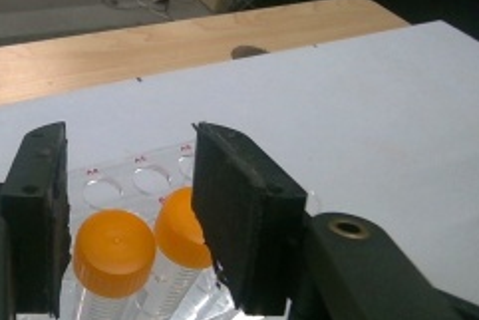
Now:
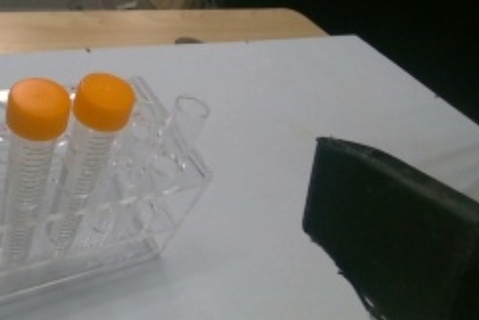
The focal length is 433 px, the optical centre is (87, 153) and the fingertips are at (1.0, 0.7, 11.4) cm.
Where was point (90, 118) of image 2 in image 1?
[175, 250]
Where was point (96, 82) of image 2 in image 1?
[179, 203]
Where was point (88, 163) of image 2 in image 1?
[172, 292]
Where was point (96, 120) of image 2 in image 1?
[182, 253]
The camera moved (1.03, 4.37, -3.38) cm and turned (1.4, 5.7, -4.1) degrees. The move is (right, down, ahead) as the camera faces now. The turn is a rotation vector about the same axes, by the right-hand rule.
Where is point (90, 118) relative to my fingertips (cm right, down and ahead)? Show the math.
In image 1: (175, 250)
Lens distortion: small
With the camera's turn undone = (175, 250) rotated by (-1.4, -5.7, 4.1) degrees = (124, 264)
Shift in y = 264 - 118 = 146 px
Pixels from centre = 264 - 153 = 111 px
Depth = (focal length × move down - pixels from centre × move ahead) / shift = (433 × 4.37 - 111 × (-3.38)) / 146 = (1892.21 - (-375.18)) / 146 = 2267.39 / 146 = 15.5 cm
Right of the camera = (x - centre x) × depth / focal length = (90 - 87) × 15.5 / 433 = 0.1 cm
Down from the camera = (y - centre y) × depth / focal length = (118 - 153) × 15.5 / 433 = -1.3 cm
Offset = (right, down, depth) - fingertips = (0.1, -1.3, 15.5) - (1.0, 0.7, 11.4) = (-0.9, -2.0, 4.1) cm
If I closed now, would that point be between the fingertips? no
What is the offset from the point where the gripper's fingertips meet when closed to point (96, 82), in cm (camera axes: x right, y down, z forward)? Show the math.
In image 1: (179, 203)
Lens distortion: small
With the camera's turn undone = (179, 203) rotated by (-1.4, -5.7, 4.1) degrees = (131, 218)
Shift in y = 218 - 82 = 136 px
Pixels from centre = 218 - 153 = 65 px
Depth = (focal length × move down - pixels from centre × move ahead) / shift = (433 × 4.37 - 65 × (-3.38)) / 136 = (1892.21 - (-219.7)) / 136 = 2111.91 / 136 = 15.5 cm
Right of the camera = (x - centre x) × depth / focal length = (96 - 87) × 15.5 / 433 = 0.3 cm
Down from the camera = (y - centre y) × depth / focal length = (82 - 153) × 15.5 / 433 = -2.5 cm
Offset = (right, down, depth) - fingertips = (0.3, -2.5, 15.5) - (1.0, 0.7, 11.4) = (-0.7, -3.2, 4.1) cm
If I closed now, would that point be between the fingertips? no
